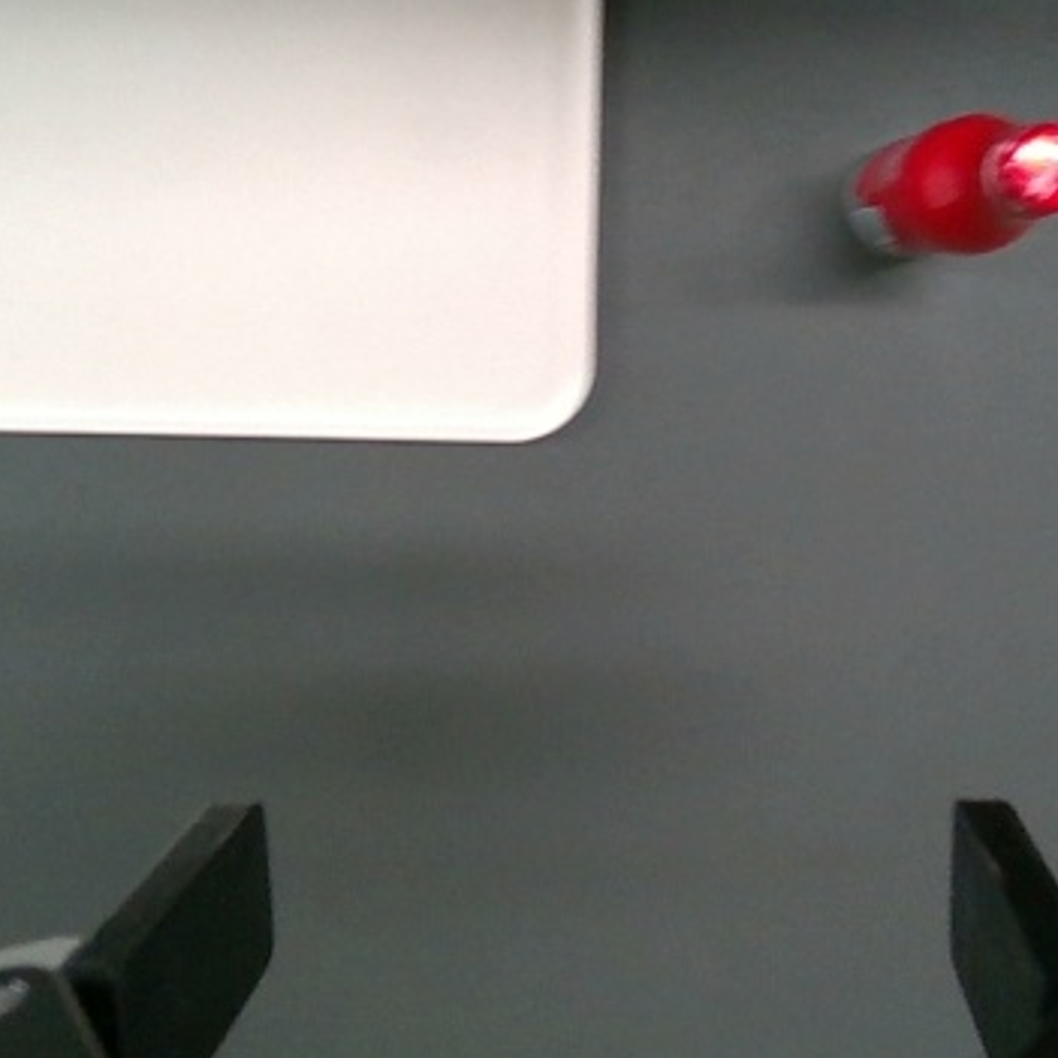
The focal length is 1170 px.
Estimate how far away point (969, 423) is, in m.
0.542
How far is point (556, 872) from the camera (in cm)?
55.2
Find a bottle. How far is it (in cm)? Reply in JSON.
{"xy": [969, 182], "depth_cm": 38.7}
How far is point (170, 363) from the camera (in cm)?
51.3
